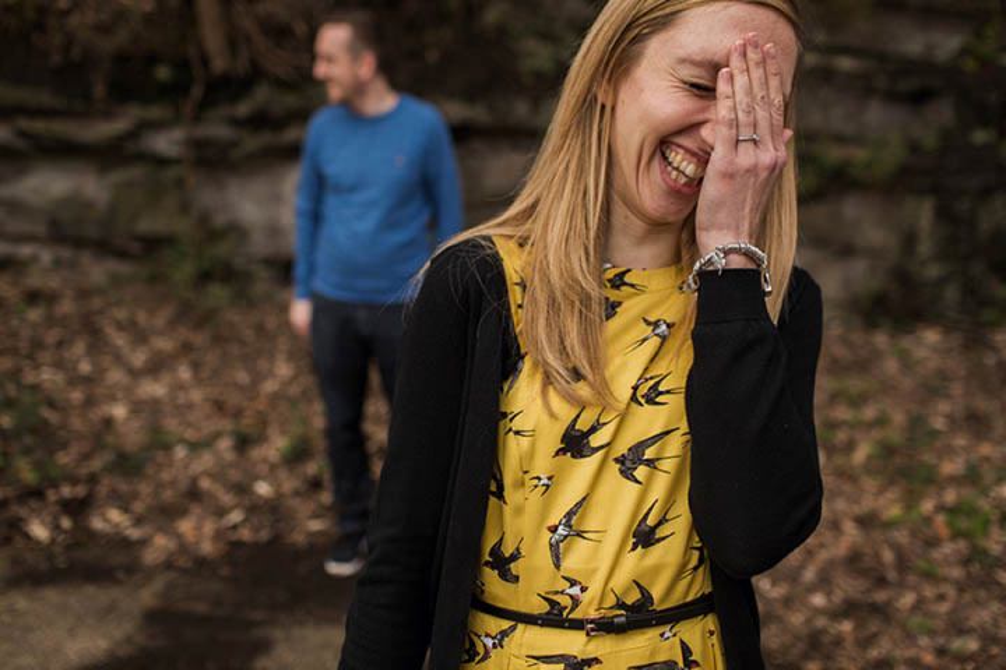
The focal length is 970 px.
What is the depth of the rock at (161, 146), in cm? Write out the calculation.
Endpoints: (134, 145), (187, 145)
True size ≈ 36.2 cm
Size in pixels = 187 - 134 = 53 px
Depth = focal length * true size / size in pixels = 970 * 36.2 / 53 = 662.5 cm
